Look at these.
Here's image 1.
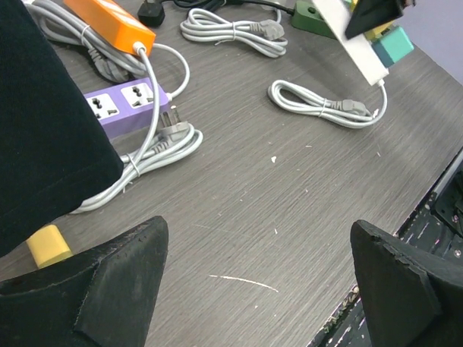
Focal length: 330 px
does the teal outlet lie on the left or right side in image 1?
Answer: right
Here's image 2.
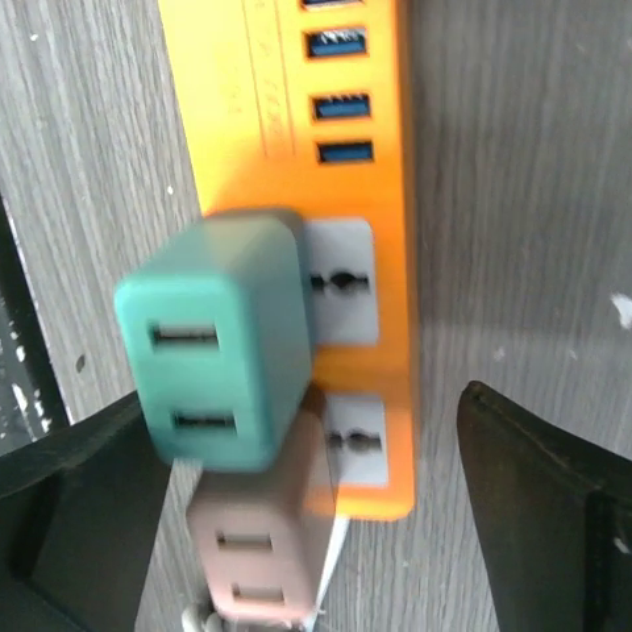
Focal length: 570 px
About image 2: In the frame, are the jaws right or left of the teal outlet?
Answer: right
